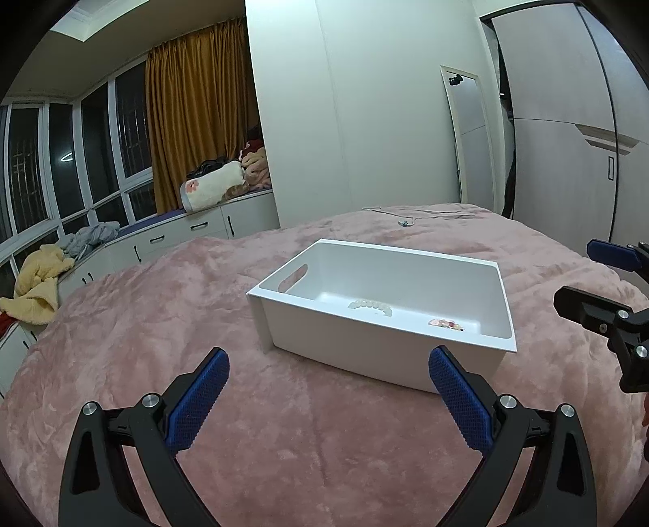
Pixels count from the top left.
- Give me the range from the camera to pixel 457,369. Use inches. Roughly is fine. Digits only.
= 3
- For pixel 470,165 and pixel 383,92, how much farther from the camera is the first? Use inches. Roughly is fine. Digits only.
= 12
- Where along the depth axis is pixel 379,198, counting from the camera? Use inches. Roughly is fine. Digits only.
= 54
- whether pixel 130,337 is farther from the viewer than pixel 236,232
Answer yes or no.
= No
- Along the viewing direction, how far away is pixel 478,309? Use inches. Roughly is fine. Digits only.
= 13
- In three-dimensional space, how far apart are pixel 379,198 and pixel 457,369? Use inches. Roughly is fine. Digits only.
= 56
